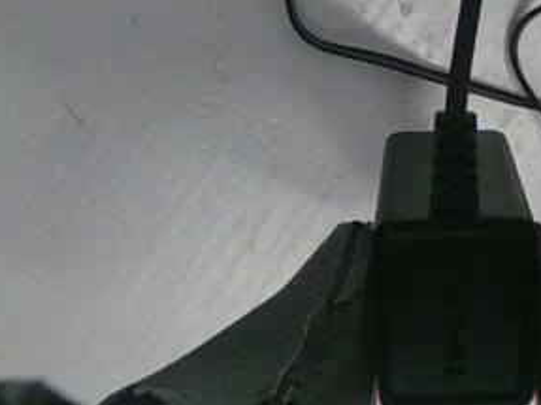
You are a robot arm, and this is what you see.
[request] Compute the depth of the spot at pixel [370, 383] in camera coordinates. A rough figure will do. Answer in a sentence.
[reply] The spot at pixel [370, 383] has a depth from the camera of 119 millimetres.
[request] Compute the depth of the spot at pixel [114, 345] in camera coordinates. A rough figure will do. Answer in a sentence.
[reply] The spot at pixel [114, 345] has a depth from the camera of 201 millimetres.
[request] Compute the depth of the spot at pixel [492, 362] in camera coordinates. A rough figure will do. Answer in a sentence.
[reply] The spot at pixel [492, 362] has a depth from the camera of 127 millimetres.
